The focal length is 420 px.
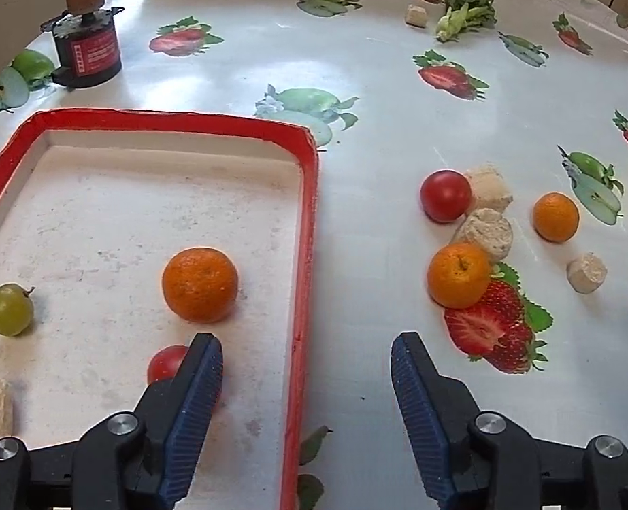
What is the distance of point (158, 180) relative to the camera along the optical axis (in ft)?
0.824

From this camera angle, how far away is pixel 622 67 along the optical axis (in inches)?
20.38

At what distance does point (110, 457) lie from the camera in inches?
2.62

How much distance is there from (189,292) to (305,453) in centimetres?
8.9

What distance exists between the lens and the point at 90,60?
11.50 inches

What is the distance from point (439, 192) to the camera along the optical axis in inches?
9.67

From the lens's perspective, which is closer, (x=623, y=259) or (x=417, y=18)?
(x=623, y=259)

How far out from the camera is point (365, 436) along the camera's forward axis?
18.2 centimetres

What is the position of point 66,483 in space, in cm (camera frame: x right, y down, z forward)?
(-4.8, 4.6, 6.3)

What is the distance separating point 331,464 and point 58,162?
0.850 ft

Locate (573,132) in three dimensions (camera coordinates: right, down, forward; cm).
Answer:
(26.8, -12.3, 35.9)

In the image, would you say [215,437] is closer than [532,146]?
Yes

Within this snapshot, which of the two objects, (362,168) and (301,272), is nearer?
(301,272)

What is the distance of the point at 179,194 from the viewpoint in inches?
9.73

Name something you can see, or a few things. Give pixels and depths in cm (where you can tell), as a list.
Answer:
- red tomato (165, 364)
- red-rimmed tray (307, 224): 21.4 cm
- small green fruit (11, 309): 16.9 cm

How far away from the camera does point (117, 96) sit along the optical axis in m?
0.307

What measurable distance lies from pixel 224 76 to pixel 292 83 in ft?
0.197

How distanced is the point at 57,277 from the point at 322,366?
153 mm
